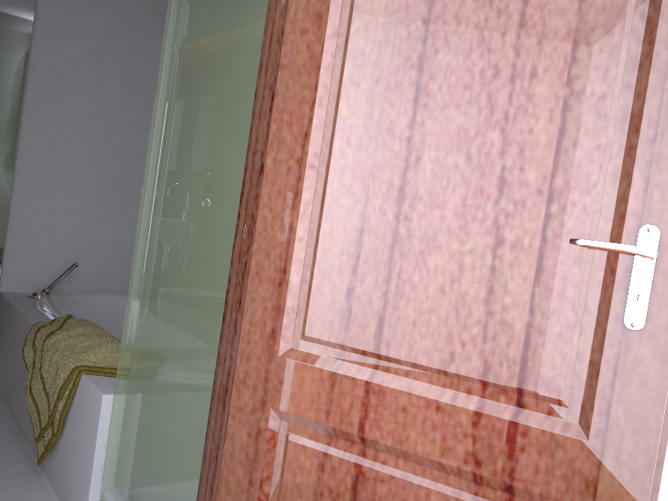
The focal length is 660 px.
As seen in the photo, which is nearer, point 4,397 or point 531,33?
point 531,33

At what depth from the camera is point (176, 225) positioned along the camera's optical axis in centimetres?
182

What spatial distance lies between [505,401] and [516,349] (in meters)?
0.08

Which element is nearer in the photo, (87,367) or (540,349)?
(540,349)

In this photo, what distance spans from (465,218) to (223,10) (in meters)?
1.04

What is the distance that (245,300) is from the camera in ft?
3.83

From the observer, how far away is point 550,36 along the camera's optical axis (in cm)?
93

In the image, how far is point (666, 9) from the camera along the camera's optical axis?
853 mm

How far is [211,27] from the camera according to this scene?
176cm

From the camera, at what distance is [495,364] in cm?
95

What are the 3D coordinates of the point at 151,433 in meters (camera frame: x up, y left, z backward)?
(-0.50, 0.50, -1.83)

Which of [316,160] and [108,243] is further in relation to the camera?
[108,243]

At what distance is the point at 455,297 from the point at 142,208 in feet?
4.10

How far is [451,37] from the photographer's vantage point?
39.4 inches

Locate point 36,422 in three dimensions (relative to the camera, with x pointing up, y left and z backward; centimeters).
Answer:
(-61, 106, -239)

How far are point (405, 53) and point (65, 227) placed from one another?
2973mm

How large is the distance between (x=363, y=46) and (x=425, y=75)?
123 millimetres

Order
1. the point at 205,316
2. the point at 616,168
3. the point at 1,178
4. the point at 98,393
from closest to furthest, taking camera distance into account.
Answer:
the point at 616,168 → the point at 205,316 → the point at 98,393 → the point at 1,178

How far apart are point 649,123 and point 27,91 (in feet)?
10.7

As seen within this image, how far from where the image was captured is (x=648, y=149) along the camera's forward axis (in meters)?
0.86

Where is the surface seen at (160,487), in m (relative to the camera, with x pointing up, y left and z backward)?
(-0.62, 0.45, -1.75)

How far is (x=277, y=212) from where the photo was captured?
3.74ft

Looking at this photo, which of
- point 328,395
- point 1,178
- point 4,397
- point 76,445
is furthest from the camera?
point 1,178
